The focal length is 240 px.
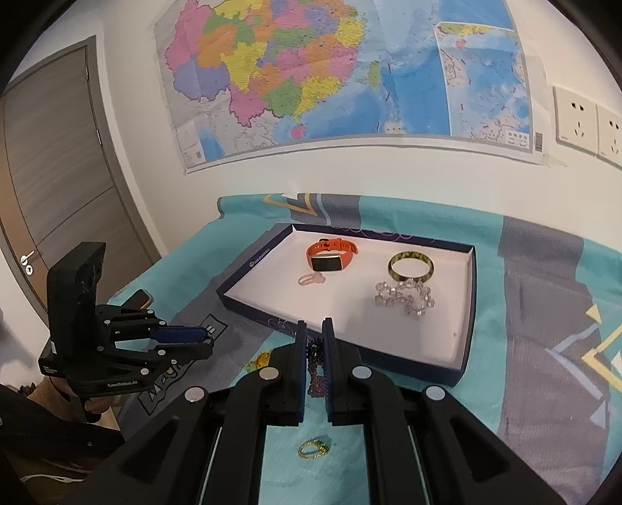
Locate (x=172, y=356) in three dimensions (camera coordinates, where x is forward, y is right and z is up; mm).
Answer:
(172, -122, -76)

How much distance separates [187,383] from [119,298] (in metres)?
0.34

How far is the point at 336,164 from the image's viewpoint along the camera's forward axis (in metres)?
0.41

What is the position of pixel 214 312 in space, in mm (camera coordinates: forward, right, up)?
(313, -138, -61)

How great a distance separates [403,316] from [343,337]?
0.230ft

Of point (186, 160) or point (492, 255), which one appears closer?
point (492, 255)

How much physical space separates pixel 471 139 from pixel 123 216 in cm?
158.9

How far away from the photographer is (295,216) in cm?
51.5

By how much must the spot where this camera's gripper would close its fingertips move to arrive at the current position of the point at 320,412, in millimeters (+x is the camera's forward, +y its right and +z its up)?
(51, 6, -89)

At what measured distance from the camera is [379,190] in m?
0.40

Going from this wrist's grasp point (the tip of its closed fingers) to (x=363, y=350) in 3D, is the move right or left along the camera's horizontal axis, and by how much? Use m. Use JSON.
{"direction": "right", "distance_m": 0.043}

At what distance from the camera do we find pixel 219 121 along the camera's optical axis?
0.49 metres

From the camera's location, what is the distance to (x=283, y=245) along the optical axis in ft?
1.31

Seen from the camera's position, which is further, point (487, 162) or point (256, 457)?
point (487, 162)

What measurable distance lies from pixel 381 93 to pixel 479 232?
10.47 inches

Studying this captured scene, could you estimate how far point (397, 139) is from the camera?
320 mm

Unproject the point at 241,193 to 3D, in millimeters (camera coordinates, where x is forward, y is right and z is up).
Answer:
(608, -194, 205)

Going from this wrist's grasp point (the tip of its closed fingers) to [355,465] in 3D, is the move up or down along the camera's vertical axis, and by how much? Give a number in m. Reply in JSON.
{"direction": "down", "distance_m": 0.115}

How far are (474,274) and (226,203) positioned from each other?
0.61 meters

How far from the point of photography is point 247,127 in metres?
0.46

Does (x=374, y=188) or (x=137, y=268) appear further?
(x=137, y=268)

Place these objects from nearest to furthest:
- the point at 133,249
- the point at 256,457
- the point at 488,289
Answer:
the point at 256,457
the point at 488,289
the point at 133,249

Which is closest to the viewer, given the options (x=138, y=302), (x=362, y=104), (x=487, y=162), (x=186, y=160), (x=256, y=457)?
(x=256, y=457)

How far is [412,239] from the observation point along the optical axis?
0.31 metres

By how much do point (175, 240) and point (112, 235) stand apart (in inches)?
17.38

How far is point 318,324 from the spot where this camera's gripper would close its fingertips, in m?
0.13

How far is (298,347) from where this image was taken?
0.09 m
